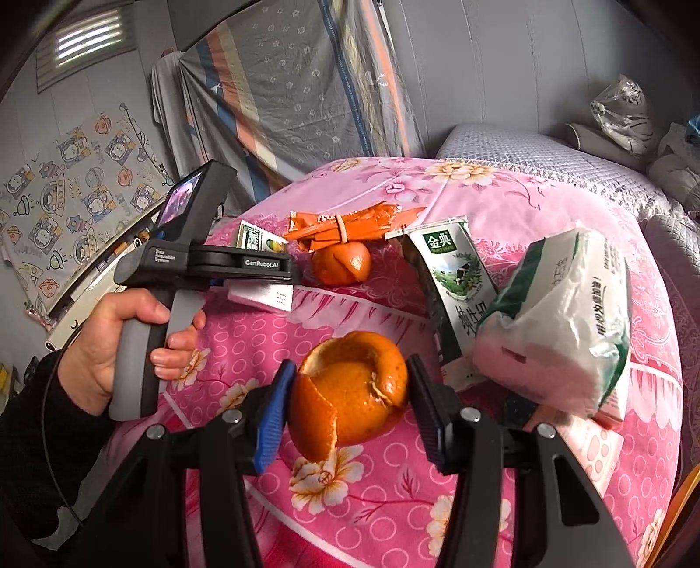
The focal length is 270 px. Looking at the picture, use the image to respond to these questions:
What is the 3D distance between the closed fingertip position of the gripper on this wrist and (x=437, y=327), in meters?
0.086

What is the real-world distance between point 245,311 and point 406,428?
0.638ft

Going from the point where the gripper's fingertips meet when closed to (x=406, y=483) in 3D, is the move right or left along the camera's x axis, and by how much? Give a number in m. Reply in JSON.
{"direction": "right", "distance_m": 0.030}

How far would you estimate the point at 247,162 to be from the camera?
5.441 feet

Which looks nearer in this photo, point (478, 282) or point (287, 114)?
point (478, 282)

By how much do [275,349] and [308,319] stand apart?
4.1cm

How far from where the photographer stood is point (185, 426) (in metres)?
0.171

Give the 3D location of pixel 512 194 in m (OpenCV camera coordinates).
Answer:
(0.245, -0.156, 0.332)

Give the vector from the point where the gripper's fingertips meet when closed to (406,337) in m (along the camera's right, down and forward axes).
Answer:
(0.042, -0.005, 0.074)

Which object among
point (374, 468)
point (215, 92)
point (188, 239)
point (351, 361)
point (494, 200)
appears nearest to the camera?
point (351, 361)

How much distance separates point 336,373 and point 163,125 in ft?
9.052

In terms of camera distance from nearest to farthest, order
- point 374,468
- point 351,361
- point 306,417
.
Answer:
point 306,417 < point 351,361 < point 374,468

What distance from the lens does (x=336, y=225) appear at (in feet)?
0.823

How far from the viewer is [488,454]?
0.057m

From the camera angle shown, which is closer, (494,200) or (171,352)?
(171,352)

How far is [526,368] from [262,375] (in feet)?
0.598

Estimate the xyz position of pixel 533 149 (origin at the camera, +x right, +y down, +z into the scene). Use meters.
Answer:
(0.869, -0.702, 0.909)

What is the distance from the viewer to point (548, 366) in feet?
0.311

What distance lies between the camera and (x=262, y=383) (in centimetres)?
19.4

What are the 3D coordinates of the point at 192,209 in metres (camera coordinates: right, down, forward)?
(-0.114, -0.064, 0.164)

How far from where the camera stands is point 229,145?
1603mm

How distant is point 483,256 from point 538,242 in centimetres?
7.1

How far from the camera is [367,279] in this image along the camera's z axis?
10.39 inches

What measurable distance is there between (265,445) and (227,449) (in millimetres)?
13

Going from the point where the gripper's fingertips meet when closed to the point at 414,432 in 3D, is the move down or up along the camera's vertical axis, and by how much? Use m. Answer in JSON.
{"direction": "down", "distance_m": 0.046}

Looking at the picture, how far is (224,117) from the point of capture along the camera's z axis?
1.445 m

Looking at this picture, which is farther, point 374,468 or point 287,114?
point 287,114
